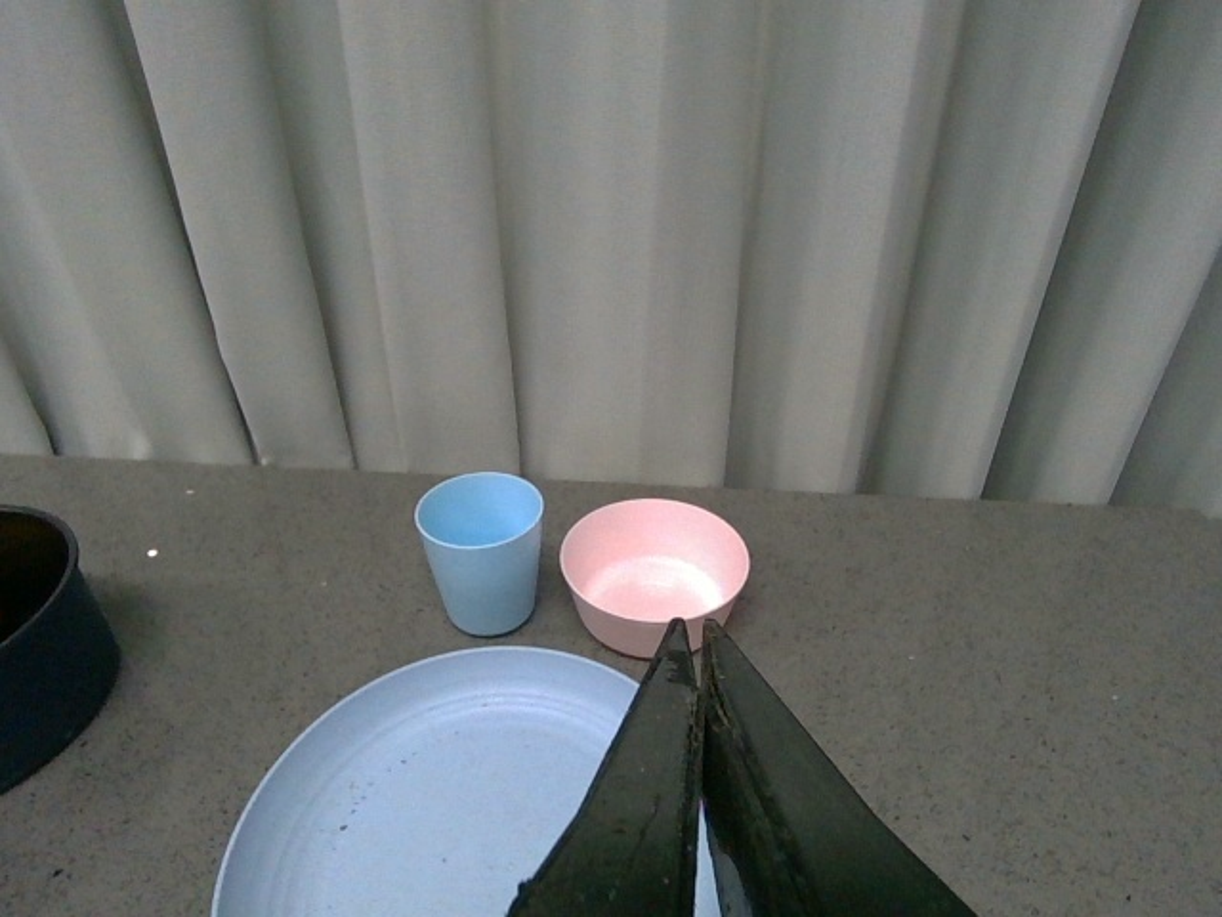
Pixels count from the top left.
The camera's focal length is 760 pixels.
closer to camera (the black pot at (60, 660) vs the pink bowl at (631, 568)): the black pot
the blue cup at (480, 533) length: 10.2 cm
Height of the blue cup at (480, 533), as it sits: 8.5 cm
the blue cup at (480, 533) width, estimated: 6.5 cm
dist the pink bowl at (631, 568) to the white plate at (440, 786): 20.0 cm
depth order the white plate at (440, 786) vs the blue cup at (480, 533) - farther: the blue cup
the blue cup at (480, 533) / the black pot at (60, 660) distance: 23.5 cm
